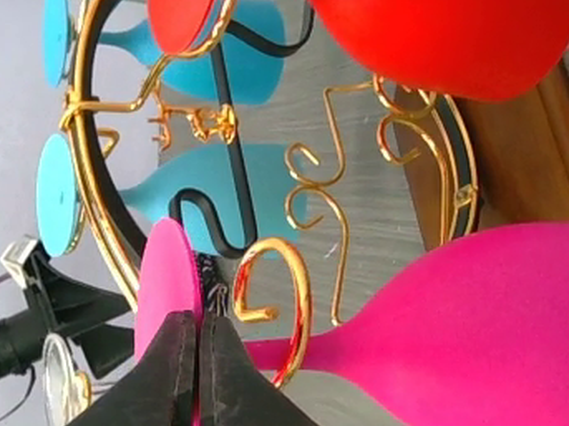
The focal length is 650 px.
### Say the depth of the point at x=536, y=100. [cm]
Close to 41.6 centimeters.

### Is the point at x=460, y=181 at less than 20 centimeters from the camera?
no

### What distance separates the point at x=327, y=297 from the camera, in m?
That's 0.608 meters.

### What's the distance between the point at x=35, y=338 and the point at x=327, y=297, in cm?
Around 29.5 centimeters, point to point.

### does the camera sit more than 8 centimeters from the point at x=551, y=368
yes

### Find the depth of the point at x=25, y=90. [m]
The depth is 0.906 meters.

